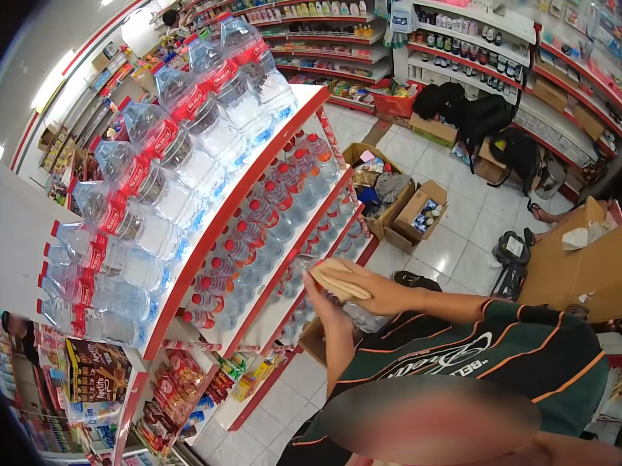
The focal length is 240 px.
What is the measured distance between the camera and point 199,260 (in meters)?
0.526

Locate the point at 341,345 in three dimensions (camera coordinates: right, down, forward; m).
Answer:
(0.052, 0.210, 0.410)

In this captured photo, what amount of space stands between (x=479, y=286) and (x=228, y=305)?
1.463 m

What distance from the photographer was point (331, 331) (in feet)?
1.351

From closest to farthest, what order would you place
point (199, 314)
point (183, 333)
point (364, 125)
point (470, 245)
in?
point (199, 314) → point (183, 333) → point (470, 245) → point (364, 125)

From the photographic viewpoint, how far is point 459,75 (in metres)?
1.316

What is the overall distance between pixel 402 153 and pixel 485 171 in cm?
70.6

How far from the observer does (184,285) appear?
0.522 metres

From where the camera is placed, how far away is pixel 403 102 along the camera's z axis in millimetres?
1620

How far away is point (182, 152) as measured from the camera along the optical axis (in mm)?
420

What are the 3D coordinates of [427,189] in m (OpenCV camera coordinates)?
(0.690, -0.263, 1.292)

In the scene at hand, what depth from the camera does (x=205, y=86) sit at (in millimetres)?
387

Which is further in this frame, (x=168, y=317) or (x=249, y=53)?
(x=168, y=317)

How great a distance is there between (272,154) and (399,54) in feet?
5.941

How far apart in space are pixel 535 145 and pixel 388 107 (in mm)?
1288

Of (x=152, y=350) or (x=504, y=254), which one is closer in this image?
(x=152, y=350)

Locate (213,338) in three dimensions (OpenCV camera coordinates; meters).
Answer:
(-0.401, 0.417, 0.842)

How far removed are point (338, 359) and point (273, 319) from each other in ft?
2.512

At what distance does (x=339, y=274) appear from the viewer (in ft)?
1.413

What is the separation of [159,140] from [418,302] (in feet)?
1.801

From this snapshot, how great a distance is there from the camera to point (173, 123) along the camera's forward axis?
1.202ft

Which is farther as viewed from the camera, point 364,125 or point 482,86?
point 364,125

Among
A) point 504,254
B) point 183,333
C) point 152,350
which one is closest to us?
point 152,350
